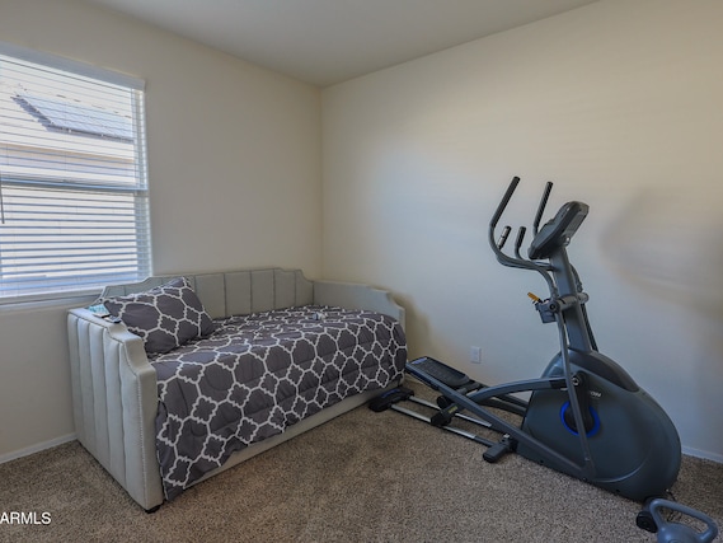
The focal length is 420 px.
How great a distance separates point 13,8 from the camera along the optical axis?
2.21 metres

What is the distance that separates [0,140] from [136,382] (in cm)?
156

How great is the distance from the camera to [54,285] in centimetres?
245

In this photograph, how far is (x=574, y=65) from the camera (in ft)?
8.27

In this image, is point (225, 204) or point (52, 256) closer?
point (52, 256)

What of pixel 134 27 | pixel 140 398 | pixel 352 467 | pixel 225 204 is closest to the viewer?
pixel 140 398

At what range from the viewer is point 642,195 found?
2339mm

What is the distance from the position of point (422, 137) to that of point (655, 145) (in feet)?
5.06

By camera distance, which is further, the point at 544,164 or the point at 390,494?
the point at 544,164

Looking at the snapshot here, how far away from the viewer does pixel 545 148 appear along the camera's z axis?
267 centimetres

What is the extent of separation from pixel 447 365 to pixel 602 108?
76.1 inches

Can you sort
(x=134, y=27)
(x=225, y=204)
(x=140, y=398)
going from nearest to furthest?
1. (x=140, y=398)
2. (x=134, y=27)
3. (x=225, y=204)

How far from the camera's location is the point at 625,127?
2373 mm

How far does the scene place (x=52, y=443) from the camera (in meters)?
2.43

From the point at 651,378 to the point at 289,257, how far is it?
111 inches

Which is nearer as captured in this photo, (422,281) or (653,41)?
(653,41)

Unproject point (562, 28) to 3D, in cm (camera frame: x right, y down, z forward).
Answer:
(123, -149, 254)

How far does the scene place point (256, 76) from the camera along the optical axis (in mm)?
3386

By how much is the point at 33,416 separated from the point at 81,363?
0.47m

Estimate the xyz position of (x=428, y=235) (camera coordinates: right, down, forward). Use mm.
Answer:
(529, -280, 3274)

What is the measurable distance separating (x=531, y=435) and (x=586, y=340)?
1.96 ft

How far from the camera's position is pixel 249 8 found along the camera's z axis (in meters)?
2.49

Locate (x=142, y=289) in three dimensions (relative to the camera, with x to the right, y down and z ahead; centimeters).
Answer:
(-142, 12, 274)
